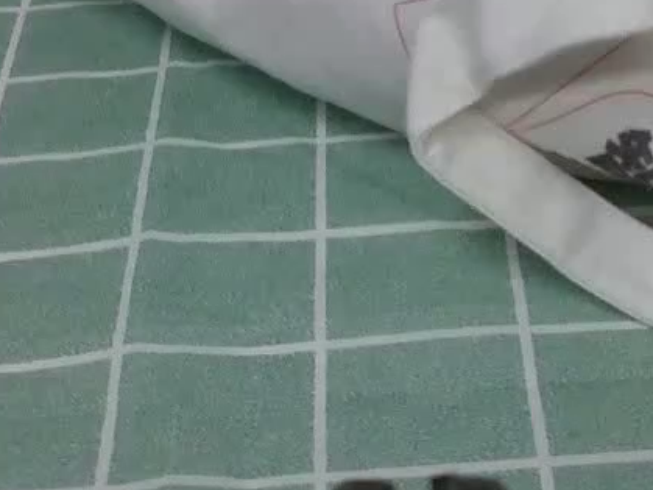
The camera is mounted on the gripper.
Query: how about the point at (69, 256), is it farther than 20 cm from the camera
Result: Yes
